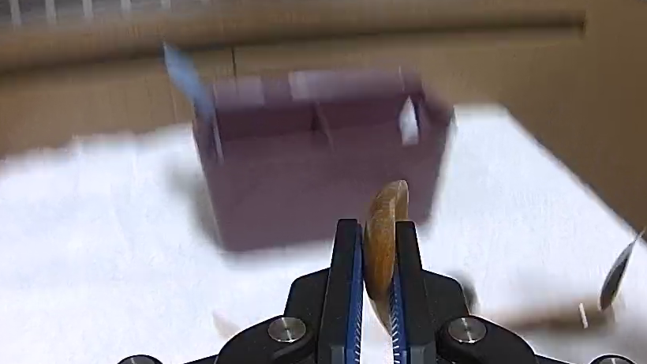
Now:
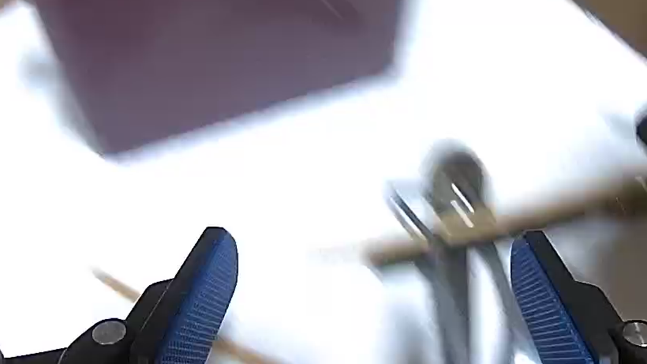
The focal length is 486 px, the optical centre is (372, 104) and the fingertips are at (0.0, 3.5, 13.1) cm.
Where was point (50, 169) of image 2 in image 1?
[187, 254]
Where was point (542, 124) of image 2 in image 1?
[528, 265]
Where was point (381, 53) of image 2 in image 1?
[422, 209]
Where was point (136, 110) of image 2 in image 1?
[255, 225]
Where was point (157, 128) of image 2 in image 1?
[268, 239]
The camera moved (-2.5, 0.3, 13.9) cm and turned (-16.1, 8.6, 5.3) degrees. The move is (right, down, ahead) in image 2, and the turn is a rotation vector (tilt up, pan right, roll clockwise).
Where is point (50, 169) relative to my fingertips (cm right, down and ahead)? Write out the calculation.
Match in image 1: (187, 254)
Lens distortion: too large to triangulate
Estimated depth: about 20.8 cm
Right of the camera: about -16.5 cm
Down from the camera: about 3.3 cm
From the fingertips = (right, down, depth) - fingertips = (-16.5, 3.3, 20.8) - (0.0, 3.5, 13.1) = (-16.5, -0.2, 7.7) cm
Would the fingertips close on that exact spot? no
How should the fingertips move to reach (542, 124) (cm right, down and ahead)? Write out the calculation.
Match in image 1: (528, 265)
Lens distortion: too large to triangulate
Estimated depth: about 26.5 cm
Right of the camera: about 9.7 cm
Down from the camera: about 1.1 cm
From the fingertips = (right, down, depth) - fingertips = (9.7, 1.1, 26.5) - (0.0, 3.5, 13.1) = (9.7, -2.4, 13.4) cm
Would the fingertips close on that exact spot? no
